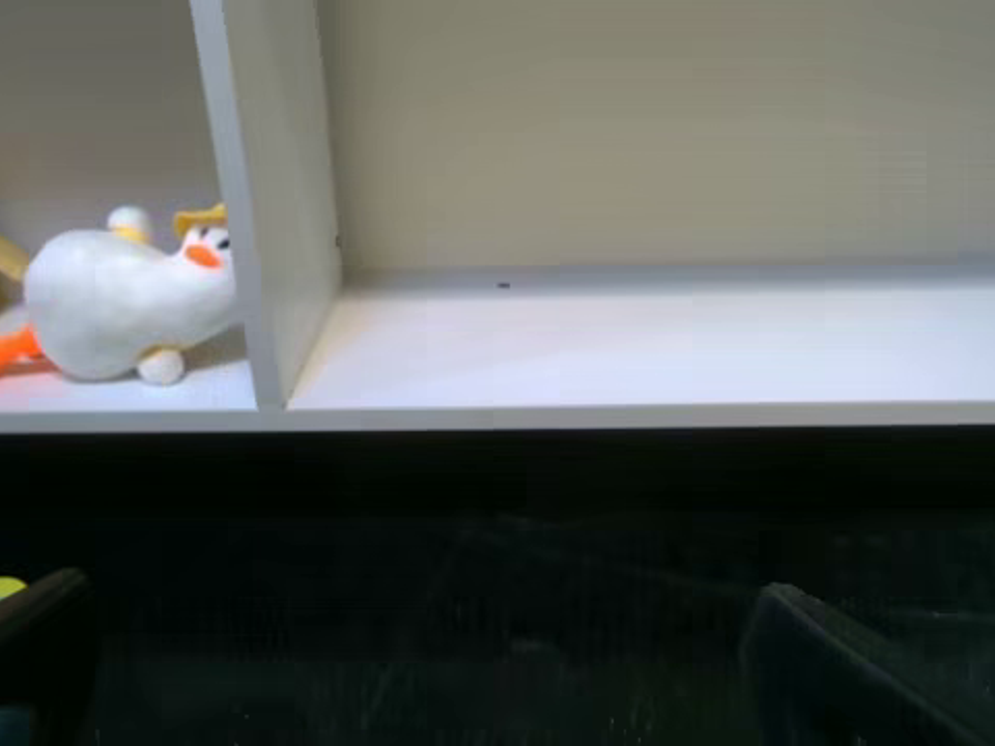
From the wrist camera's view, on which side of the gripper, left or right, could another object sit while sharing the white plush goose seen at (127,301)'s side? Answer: left
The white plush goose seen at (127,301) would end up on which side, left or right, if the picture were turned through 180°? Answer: right
